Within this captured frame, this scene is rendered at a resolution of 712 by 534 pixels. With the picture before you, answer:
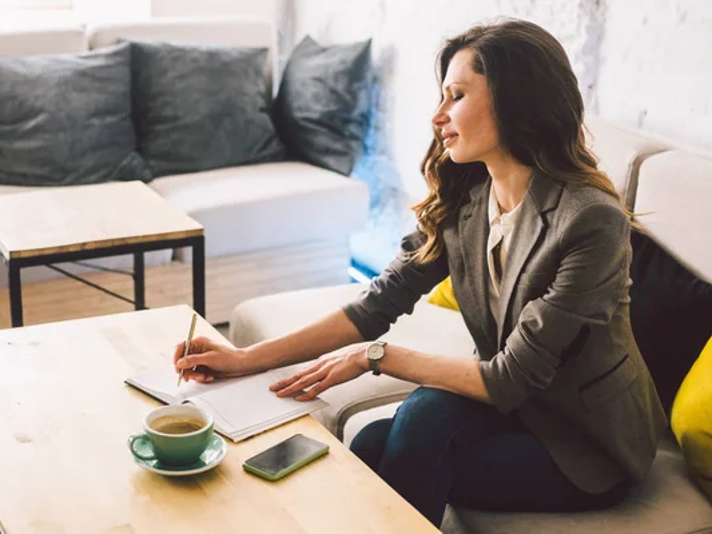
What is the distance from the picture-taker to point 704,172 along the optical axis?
2077mm

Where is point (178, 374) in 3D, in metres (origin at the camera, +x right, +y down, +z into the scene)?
(-0.29, 0.18, 1.77)

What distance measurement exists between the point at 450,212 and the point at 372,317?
0.23m

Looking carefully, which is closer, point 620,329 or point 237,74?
point 620,329

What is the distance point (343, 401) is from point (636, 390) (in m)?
0.61

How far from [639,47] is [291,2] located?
1933mm

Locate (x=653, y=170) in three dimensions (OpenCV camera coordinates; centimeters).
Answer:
(61, -20, 218)

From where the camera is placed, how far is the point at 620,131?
7.92ft

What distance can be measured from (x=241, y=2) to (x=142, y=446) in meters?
2.99

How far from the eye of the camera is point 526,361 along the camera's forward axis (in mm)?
1642

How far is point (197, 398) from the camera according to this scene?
1.67 m

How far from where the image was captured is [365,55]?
3657 millimetres

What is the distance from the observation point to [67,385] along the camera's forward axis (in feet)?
5.74

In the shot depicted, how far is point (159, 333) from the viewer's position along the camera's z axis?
6.48 ft

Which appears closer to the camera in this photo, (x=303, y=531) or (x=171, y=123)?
(x=303, y=531)

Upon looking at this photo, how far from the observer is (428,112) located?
3489 mm

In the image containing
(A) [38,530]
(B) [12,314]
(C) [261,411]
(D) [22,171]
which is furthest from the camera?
(D) [22,171]

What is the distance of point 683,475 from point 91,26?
2.70 m

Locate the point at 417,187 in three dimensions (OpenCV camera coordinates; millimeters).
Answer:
(207, -268, 3606)

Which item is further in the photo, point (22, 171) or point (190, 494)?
point (22, 171)

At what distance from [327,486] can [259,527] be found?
13cm

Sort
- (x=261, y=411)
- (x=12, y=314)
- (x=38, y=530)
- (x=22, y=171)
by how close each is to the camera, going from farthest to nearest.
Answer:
(x=22, y=171)
(x=12, y=314)
(x=261, y=411)
(x=38, y=530)

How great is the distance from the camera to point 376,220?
3845mm
